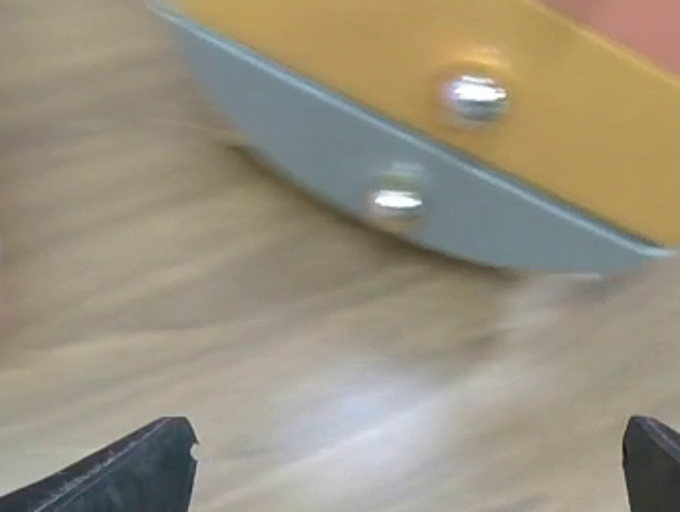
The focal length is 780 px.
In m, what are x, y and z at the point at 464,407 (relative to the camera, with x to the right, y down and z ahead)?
(0.060, 0.073, 0.365)

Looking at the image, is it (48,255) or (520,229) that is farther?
(48,255)

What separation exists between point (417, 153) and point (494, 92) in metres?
0.052

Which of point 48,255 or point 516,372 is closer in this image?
point 48,255

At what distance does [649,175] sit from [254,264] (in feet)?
0.599

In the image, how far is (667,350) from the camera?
1.338 feet

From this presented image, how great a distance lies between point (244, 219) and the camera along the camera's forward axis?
37.2cm

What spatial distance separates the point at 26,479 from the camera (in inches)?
12.13

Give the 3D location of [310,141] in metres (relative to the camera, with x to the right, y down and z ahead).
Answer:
(-0.011, -0.044, 0.317)

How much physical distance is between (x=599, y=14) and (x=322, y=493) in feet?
0.732

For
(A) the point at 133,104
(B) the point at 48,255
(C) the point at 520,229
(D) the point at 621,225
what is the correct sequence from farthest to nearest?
(A) the point at 133,104, (B) the point at 48,255, (C) the point at 520,229, (D) the point at 621,225

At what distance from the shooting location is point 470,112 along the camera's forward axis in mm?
255

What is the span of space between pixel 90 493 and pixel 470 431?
27.4 cm

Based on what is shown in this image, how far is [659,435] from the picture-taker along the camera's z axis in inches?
4.88

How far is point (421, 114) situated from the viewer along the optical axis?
0.909 feet

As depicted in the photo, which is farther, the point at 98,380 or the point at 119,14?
the point at 119,14

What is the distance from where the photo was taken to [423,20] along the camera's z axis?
240 mm

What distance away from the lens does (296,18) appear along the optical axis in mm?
263

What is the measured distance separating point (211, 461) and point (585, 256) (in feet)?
0.583

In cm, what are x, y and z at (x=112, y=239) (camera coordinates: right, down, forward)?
(-9.8, -0.6, 35.3)

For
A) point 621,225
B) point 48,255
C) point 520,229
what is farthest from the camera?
point 48,255

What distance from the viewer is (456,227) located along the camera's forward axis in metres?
0.331

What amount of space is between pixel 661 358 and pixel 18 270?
31.7cm
